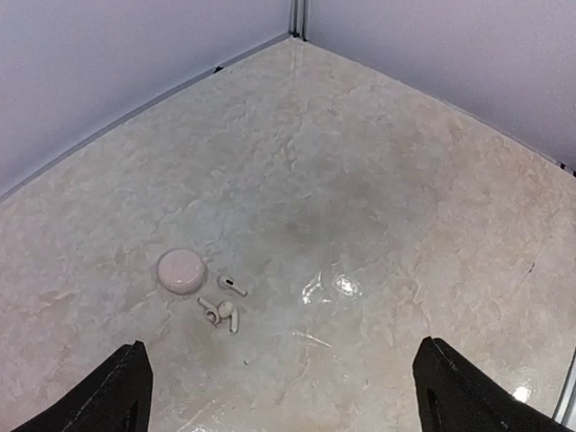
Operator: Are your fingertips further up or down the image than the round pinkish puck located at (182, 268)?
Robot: down
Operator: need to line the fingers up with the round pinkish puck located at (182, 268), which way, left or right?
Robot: left
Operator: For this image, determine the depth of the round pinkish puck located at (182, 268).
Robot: about 36.4 cm
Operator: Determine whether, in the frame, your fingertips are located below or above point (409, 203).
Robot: below
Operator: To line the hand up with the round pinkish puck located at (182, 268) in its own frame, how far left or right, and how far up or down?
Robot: 9.7 cm to the left, 15.4 cm down
